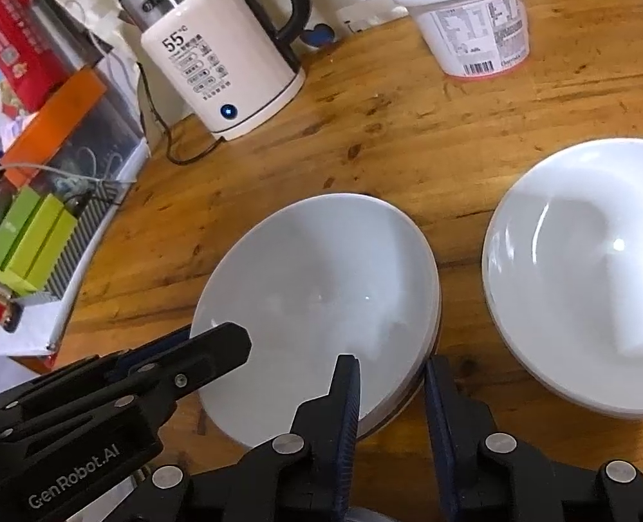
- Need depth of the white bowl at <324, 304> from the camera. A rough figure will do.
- The distance between the lens and the white bowl at <324, 304> is 19 cm.
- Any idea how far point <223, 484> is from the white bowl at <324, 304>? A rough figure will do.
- The vector from point <223, 484> to the white bowl at <324, 304> has a length of 12 cm.
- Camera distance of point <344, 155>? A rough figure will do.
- In camera coordinates, point <344, 155> has a depth of 32 cm.
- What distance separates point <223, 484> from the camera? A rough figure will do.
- Point <223, 484> lies at roughly 7 cm from the camera.
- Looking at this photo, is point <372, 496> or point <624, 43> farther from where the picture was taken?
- Depth comparison of point <372, 496> and point <624, 43>: the farther is point <624, 43>.
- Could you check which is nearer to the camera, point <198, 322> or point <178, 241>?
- Weighing point <198, 322> against point <178, 241> for camera distance, the nearer is point <198, 322>.
